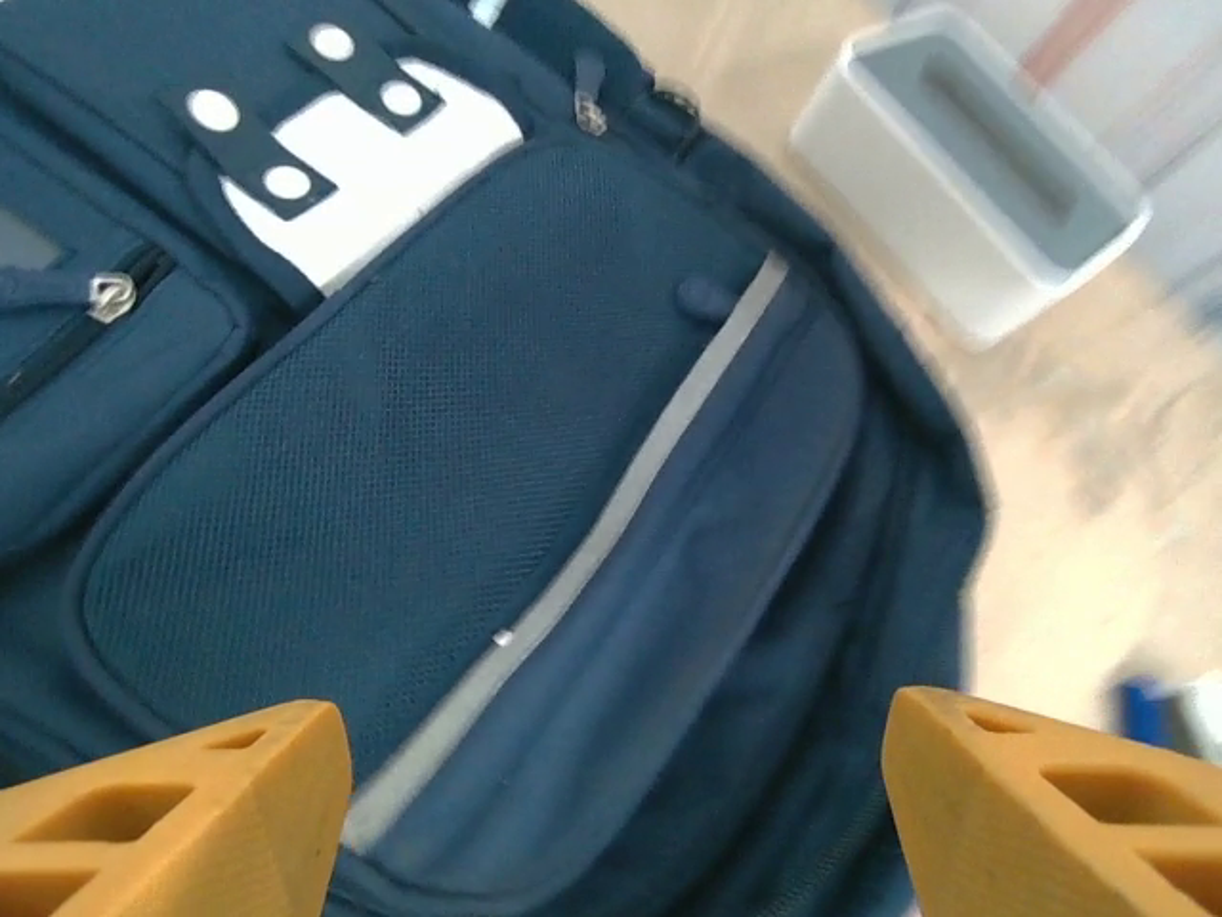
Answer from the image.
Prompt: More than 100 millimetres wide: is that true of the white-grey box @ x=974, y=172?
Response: yes

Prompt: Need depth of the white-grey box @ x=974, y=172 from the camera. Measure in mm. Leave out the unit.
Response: 398

